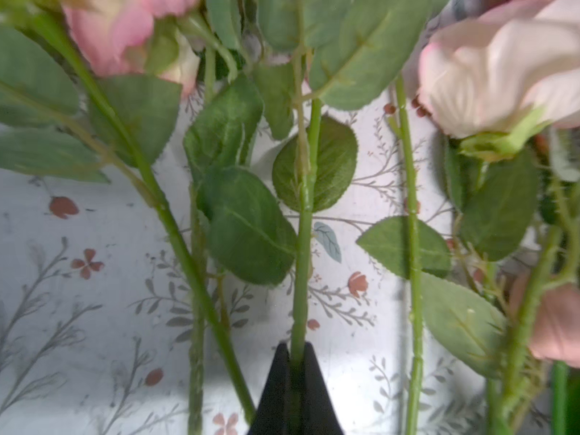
### Please tell me the depth of point (490, 354) as seen from the camera.
114 mm or so.

### Tell me how far into the scene point (377, 88) sits, measured from the camera.
Close to 92 mm.

### What is the depth value of point (35, 192)?
Maybe 109 mm.

### how far is it point (377, 88) to point (45, 60)
Somewhere around 126 mm.

### Between point (75, 17) and point (490, 354), how far is it?
Best guess: 211 mm.

### Which of point (574, 243) or point (75, 17) is the shorter distance from the camera?
It looks like point (75, 17) is nearer.

### Work out how far point (45, 60) is from the camera's viewpoint.
About 94 mm from the camera.

